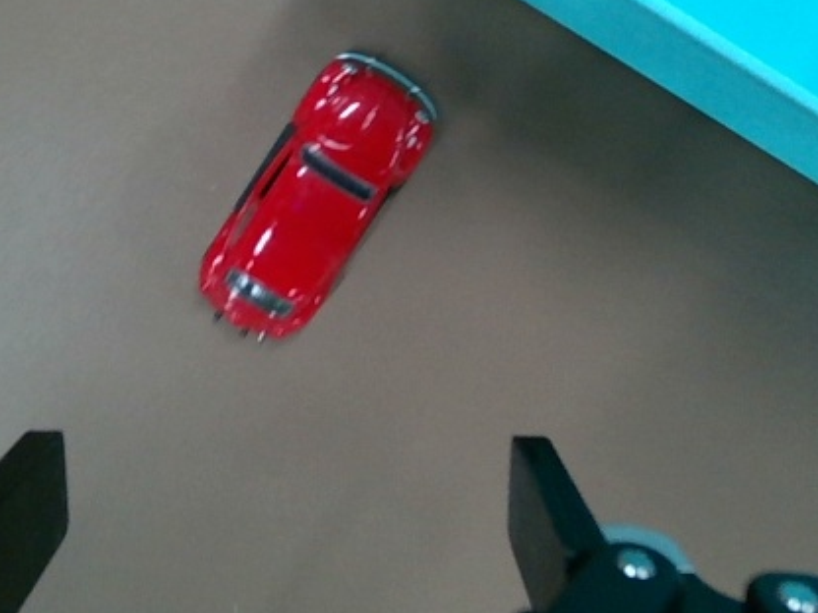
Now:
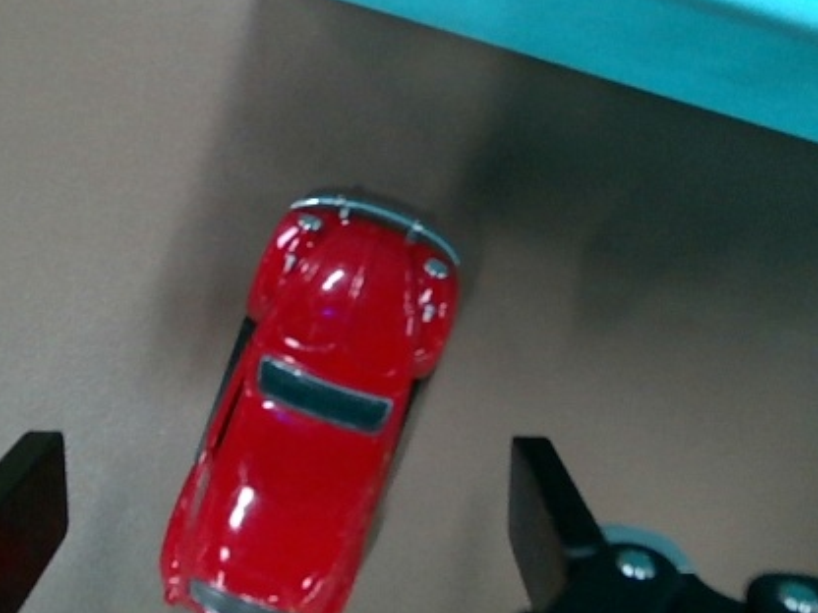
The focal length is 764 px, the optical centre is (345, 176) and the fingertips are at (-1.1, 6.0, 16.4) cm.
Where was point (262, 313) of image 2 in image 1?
[305, 119]
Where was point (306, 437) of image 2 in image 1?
[323, 195]
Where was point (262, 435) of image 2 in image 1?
[295, 189]
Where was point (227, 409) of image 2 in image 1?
[274, 171]
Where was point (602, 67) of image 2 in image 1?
[562, 14]
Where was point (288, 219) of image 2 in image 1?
[333, 64]
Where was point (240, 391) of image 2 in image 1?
[286, 161]
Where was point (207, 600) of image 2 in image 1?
[235, 284]
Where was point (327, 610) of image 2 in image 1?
[301, 313]
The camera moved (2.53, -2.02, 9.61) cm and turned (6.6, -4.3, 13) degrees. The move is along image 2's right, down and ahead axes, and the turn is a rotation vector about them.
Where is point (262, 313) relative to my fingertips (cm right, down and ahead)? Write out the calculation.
Same point in image 1: (305, 119)
Lens distortion: small
With the camera's turn undone = (305, 119) rotated by (-6.6, 4.3, -13) degrees = (360, 210)
Parallax in y = 210 - 313 = -103 px
Pixels from centre = 210 - 176 = 34 px
Depth = (focal length · move down - pixels from centre · move ahead) / parallax = (764 · (-2.02) - 34 · 9.61) / (-103) = (-1543.28 - 326.74) / (-103) = -1870.02 / (-103) = 18.2 cm
Right of the camera = (x - centre x) · depth / focal length = (262 - 345) · 18.2 / 764 = -2.0 cm
Down from the camera = (y - centre y) · depth / focal length = (313 - 176) · 18.2 / 764 = 3.3 cm
Offset = (right, down, depth) - fingertips = (-2.0, 3.3, 18.2) - (-1.1, 6.0, 16.4) = (-0.9, -2.7, 1.8) cm
Would the fingertips close on that exact spot? no
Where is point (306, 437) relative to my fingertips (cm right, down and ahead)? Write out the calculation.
Same point in image 1: (323, 195)
Lens distortion: small
With the camera's turn undone = (323, 195) rotated by (-6.6, 4.3, -13) degrees = (395, 281)
Parallax in y = 281 - 437 = -156 px
Pixels from centre = 281 - 176 = 105 px
Depth = (focal length · move down - pixels from centre · move ahead) / parallax = (764 · (-2.02) - 105 · 9.61) / (-156) = (-1543.28 - 1009.05) / (-156) = -2552.33 / (-156) = 16.4 cm
Right of the camera = (x - centre x) · depth / focal length = (306 - 345) · 16.4 / 764 = -0.8 cm
Down from the camera = (y - centre y) · depth / focal length = (437 - 176) · 16.4 / 764 = 5.6 cm
Offset = (right, down, depth) - fingertips = (-0.8, 5.6, 16.4) - (-1.1, 6.0, 16.4) = (0.3, -0.4, 0.0) cm
Would the fingertips close on that exact spot? yes
